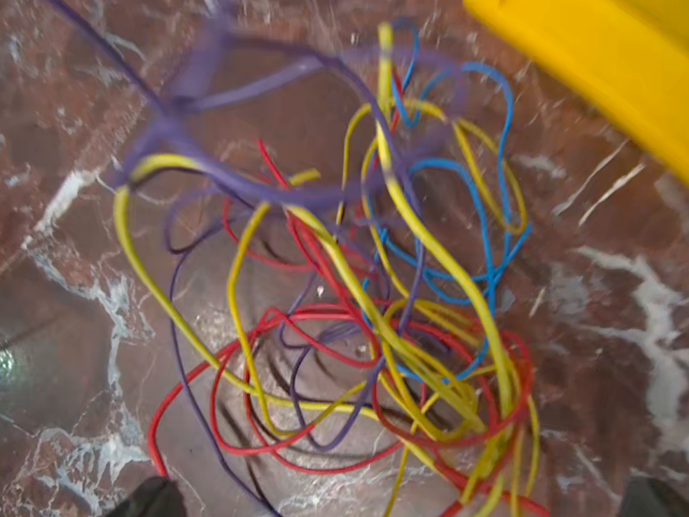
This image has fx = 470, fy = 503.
Depth of the surface at (515, 322) from the viewer? Round it.
18cm.
Need to know how much deeper the surface at (19, 444) is than the surface at (467, 257). Round it.
6cm.
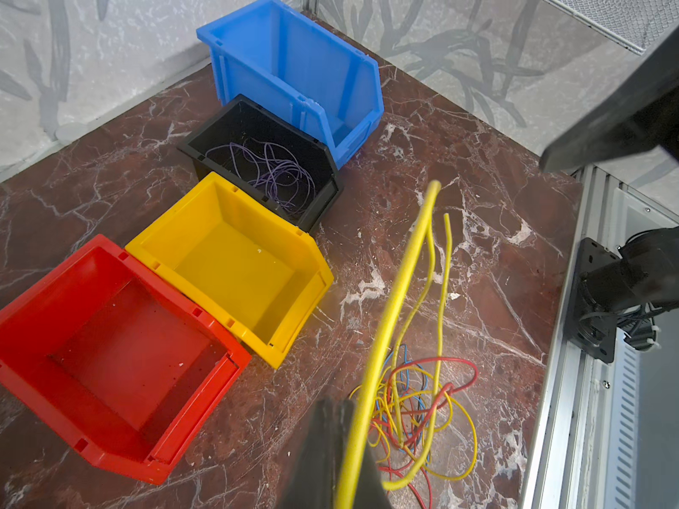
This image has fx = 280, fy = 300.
Depth of the surface at (280, 126) from the viewer? Round it.
39cm.
Need to know how much deeper the surface at (425, 135) is than the surface at (113, 475). Round it.
30cm.
